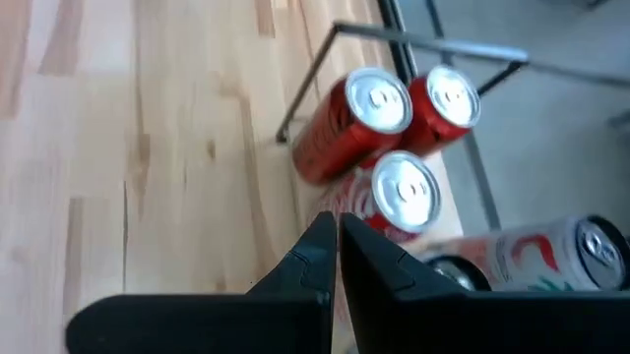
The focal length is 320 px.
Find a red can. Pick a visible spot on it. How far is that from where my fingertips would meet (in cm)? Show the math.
Where the fingertips would meet: pixel (344, 230), depth ≈ 10.9 cm
Red can: pixel (443, 92), depth ≈ 25.9 cm
Forward = object depth - fingertip depth = 25.9 - 10.9 = 15.0 cm
Right of the fingertips ≈ 9.5 cm
Down from the fingertips ≈ -8.6 cm
Straight-line distance = sqrt(forward^2 + right^2 + down^2) = sqrt(15.0^2 + 9.5^2 + (-8.6)^2) = 19.7 cm
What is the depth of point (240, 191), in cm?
34.8
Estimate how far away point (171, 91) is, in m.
0.358
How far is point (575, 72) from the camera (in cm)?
229.4
